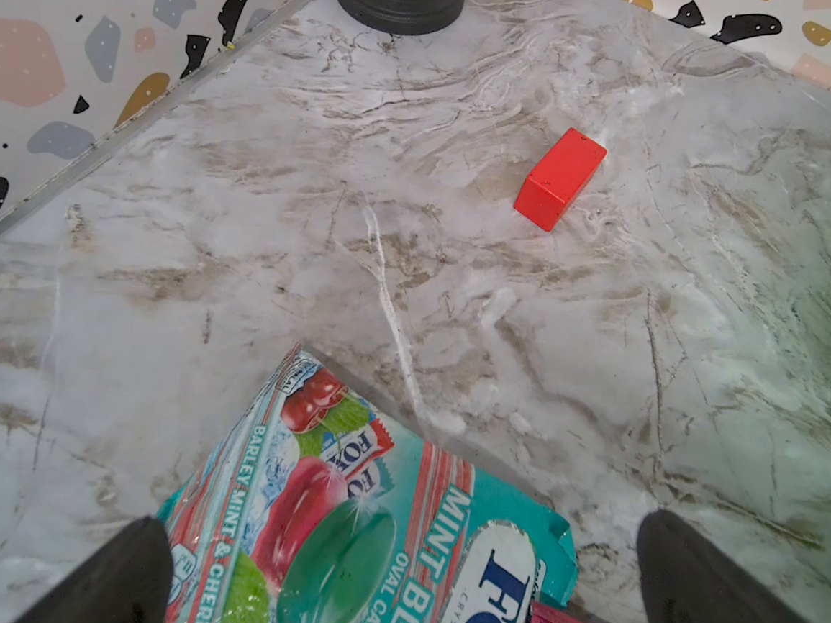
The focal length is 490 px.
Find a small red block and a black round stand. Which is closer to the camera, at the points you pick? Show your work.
Small red block: pixel (562, 173), depth ≈ 29.3 cm
Black round stand: pixel (398, 2), depth ≈ 38.1 cm
Depths: 29.3 < 38.1
Closer: small red block
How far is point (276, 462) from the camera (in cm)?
19.7
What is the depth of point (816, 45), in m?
0.43
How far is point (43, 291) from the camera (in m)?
0.25
